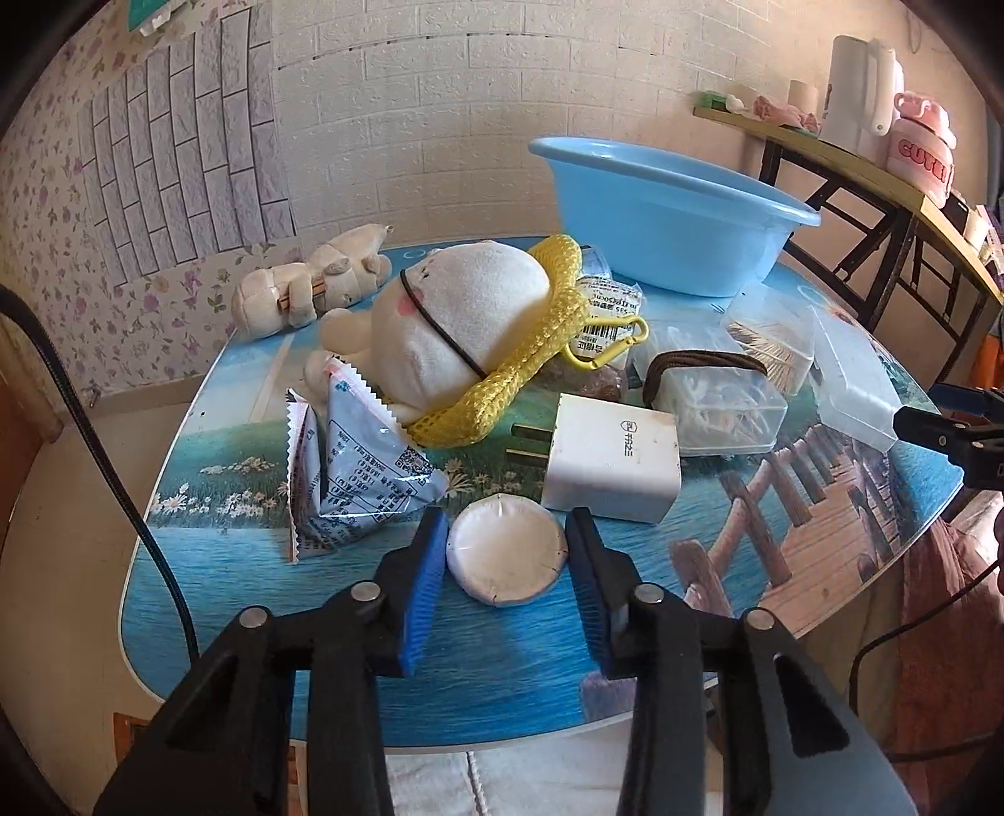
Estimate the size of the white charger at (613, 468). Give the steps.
True size ≈ 4.0 cm
Opposite edges: (607, 516), (622, 404)
Apparent size = sqrt((622 - 607)^2 + (516 - 404)^2) = 113 px
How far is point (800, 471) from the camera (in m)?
0.143
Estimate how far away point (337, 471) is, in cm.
11.5
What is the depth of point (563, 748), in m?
0.077
